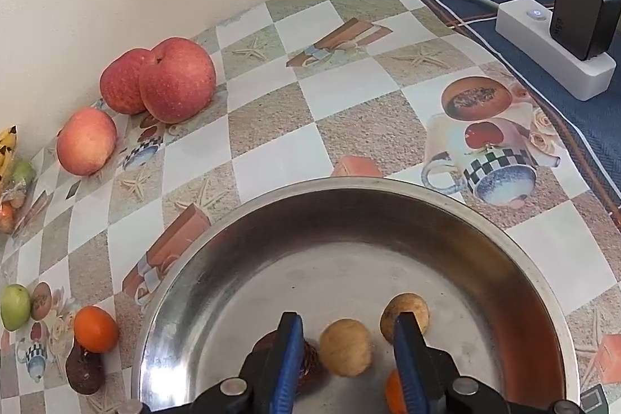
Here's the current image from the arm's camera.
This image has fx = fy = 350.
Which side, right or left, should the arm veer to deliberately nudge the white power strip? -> right
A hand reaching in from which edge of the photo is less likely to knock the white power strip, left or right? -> left
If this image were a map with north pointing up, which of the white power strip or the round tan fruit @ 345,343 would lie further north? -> the white power strip
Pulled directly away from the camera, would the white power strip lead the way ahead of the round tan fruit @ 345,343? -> yes
